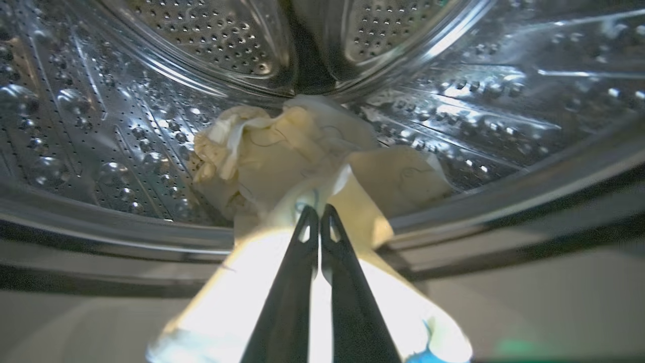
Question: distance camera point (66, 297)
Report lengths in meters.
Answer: 0.126 m

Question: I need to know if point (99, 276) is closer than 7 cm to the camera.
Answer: no

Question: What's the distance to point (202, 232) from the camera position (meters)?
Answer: 0.193 m

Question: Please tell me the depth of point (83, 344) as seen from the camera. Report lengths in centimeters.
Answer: 12.0 cm

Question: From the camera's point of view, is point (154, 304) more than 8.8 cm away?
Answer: yes

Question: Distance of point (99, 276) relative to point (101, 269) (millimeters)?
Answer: 4 mm

